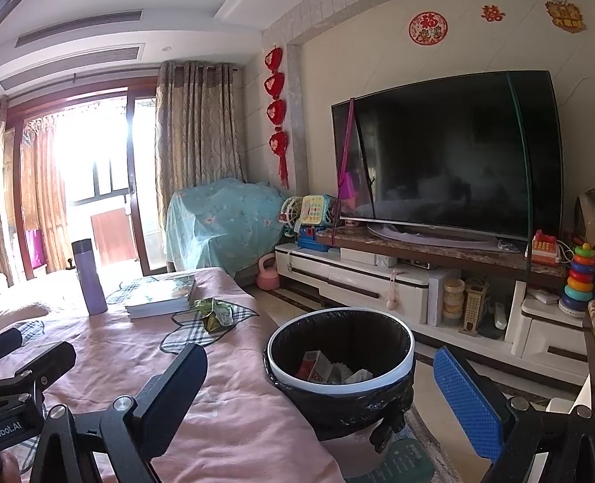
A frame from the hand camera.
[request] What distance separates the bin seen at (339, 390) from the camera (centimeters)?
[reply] 25.5
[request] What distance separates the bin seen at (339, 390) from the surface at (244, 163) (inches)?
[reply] 112.6
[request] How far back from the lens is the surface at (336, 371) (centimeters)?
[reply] 41.7
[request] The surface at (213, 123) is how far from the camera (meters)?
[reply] 2.576
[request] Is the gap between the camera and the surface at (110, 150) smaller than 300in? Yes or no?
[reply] Yes
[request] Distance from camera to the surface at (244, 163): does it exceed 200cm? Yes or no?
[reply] Yes
